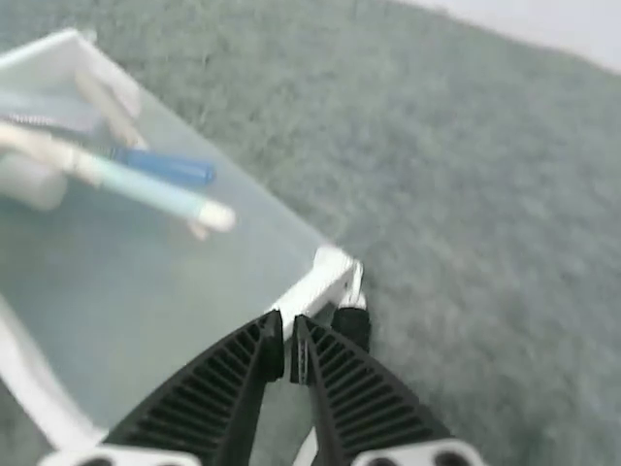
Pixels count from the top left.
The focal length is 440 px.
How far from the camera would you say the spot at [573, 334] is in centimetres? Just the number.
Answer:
22.4
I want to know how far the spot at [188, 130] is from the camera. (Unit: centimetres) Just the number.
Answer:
26.4
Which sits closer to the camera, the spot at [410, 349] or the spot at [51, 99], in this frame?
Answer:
spot at [410, 349]
